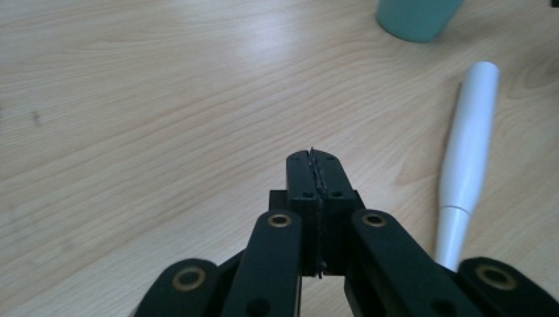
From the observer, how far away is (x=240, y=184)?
180mm

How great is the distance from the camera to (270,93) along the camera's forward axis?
22.6cm

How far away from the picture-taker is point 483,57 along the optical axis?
0.914 feet

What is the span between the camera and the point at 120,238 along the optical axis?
0.156 metres

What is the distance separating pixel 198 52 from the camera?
0.245 metres

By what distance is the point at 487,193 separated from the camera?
0.634 ft

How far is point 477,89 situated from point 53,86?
0.319 meters

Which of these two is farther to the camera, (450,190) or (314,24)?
(314,24)

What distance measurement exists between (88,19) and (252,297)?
305mm

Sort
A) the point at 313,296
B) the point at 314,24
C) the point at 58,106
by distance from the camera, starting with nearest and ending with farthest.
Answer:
the point at 313,296
the point at 58,106
the point at 314,24

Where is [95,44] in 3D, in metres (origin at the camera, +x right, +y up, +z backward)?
(-0.155, 0.096, -0.239)

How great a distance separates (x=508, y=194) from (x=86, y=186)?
0.895 feet

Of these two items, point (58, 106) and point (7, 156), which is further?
point (58, 106)

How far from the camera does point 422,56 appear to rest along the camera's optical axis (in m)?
0.271

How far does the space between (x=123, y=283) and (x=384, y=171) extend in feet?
0.552

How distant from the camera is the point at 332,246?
79 mm

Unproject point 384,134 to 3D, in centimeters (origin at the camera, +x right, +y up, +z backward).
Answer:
(7.8, 1.8, -21.3)

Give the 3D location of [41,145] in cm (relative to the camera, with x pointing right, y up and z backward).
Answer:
(-15.3, 0.8, -18.2)

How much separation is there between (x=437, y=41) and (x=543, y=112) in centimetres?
11.2

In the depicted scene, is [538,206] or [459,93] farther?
[459,93]

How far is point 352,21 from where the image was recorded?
0.292 m

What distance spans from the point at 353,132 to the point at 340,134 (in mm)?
10

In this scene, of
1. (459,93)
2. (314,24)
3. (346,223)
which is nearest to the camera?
(346,223)
